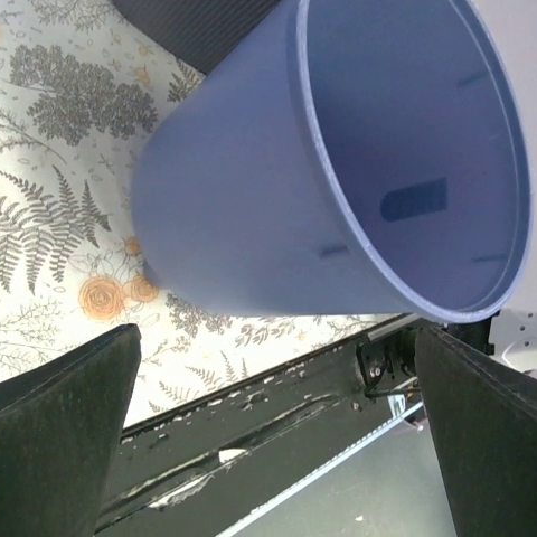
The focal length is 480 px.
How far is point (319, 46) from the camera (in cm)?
39.0
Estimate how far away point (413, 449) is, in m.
0.66
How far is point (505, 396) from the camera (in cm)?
9.1
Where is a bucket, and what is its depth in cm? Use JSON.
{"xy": [330, 187], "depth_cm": 21.7}
